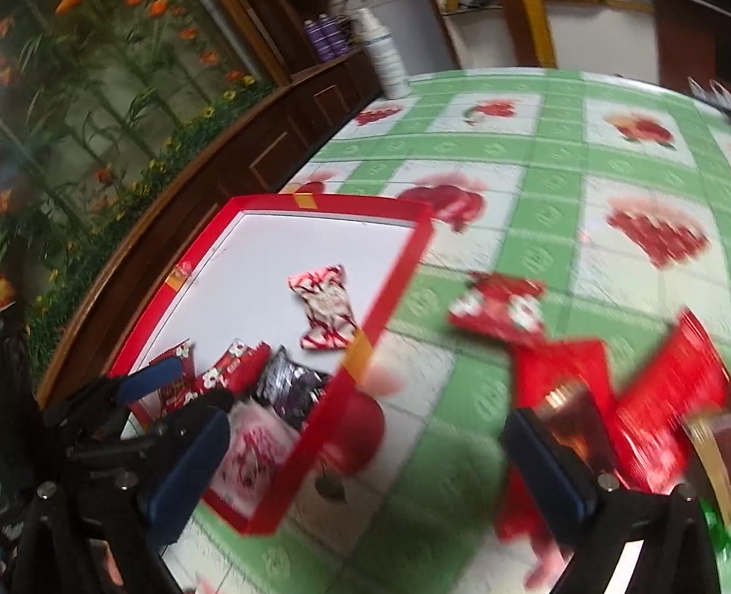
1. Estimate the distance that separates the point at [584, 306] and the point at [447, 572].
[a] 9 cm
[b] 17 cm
b
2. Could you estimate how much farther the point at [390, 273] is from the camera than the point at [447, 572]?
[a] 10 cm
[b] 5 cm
a
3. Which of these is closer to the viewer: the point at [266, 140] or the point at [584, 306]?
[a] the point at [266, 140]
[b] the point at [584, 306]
b
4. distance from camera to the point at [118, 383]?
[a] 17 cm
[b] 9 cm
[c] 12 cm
a
